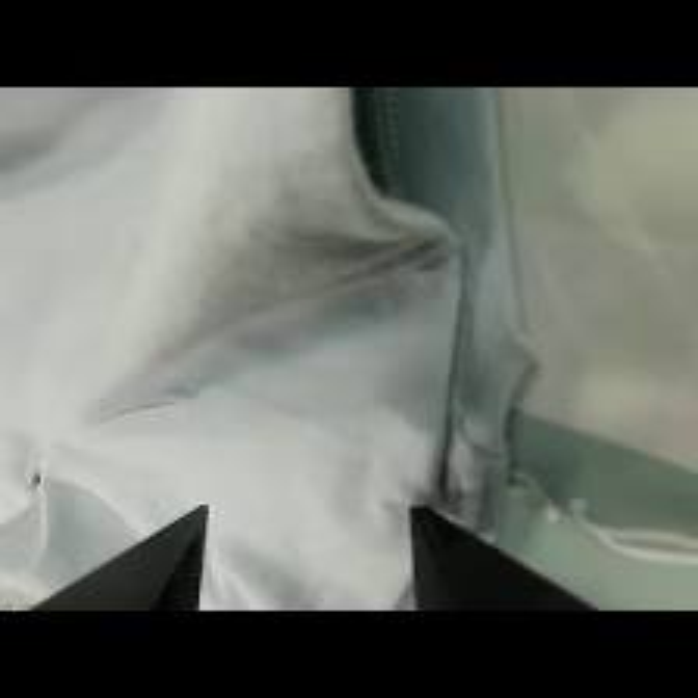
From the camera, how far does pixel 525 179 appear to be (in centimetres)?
13.0

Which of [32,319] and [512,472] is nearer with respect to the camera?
[512,472]

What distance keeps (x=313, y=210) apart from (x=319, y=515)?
88 millimetres

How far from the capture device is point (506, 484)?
0.514 ft

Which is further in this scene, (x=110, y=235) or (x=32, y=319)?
(x=32, y=319)

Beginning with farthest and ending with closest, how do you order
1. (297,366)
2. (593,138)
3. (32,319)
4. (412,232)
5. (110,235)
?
(32,319), (110,235), (297,366), (412,232), (593,138)

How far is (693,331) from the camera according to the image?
120 millimetres

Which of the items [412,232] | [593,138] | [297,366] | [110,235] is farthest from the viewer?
[110,235]

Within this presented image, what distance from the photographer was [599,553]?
147 millimetres

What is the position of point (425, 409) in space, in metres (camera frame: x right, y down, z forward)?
(0.028, 0.005, 0.164)

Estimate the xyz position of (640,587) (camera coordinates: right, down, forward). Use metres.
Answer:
(0.067, 0.039, 0.143)

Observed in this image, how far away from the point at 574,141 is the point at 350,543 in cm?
12.1

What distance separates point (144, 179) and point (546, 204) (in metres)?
0.120

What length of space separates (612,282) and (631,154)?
0.021 meters

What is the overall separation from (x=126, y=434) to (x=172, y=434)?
3.0 cm

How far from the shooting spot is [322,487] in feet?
0.655

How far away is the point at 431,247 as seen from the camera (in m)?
0.148

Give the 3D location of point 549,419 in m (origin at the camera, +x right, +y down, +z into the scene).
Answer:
(0.050, 0.006, 0.144)

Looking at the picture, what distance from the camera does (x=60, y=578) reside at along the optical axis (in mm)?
338

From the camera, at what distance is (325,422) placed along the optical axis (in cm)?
19.0

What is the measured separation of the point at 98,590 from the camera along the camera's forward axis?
0.452 ft

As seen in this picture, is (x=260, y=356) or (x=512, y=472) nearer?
(x=512, y=472)

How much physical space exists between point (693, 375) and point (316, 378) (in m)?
0.091
